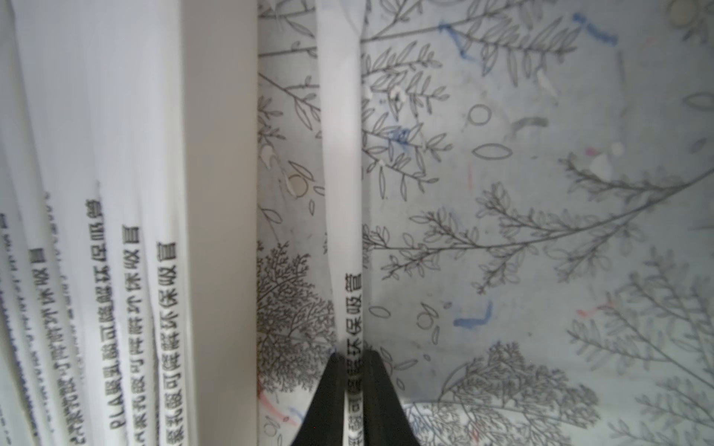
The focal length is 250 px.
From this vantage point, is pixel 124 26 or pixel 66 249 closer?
pixel 124 26

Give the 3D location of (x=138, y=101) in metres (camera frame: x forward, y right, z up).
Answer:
(0.069, -0.059, 0.031)

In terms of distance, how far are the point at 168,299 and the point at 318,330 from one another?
0.05m

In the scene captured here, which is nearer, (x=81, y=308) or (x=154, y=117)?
(x=154, y=117)

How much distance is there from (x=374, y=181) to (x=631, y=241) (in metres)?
0.08

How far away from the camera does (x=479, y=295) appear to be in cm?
8.6

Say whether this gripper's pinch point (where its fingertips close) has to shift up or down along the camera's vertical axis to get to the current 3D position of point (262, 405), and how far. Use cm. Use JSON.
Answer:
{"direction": "down", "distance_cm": 2.1}

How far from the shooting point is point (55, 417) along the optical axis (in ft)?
0.34

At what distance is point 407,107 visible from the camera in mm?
77

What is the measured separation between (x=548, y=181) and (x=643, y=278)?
0.04 m

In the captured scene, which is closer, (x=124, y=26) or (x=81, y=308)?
(x=124, y=26)

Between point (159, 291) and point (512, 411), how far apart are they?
12.9cm

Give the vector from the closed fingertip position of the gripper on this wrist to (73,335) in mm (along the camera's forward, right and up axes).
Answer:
(0, -108, 11)

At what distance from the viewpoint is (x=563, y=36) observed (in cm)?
6.9

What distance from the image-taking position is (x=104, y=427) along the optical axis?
4.00 inches

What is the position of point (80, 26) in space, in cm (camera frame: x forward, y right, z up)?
(7.0, -7.6, 5.1)

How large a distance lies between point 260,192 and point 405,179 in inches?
1.97

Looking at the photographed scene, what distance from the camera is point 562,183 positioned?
0.08m

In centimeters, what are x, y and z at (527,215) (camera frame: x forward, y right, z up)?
(7.9, 5.5, 0.2)

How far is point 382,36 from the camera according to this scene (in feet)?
0.24

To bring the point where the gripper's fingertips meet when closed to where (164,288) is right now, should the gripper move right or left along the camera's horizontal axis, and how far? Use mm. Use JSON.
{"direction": "left", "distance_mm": 60}

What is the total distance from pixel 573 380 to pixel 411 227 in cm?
7.6

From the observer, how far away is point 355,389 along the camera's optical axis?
93 millimetres

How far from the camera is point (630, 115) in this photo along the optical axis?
7.1 centimetres

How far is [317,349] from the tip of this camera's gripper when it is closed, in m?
0.02
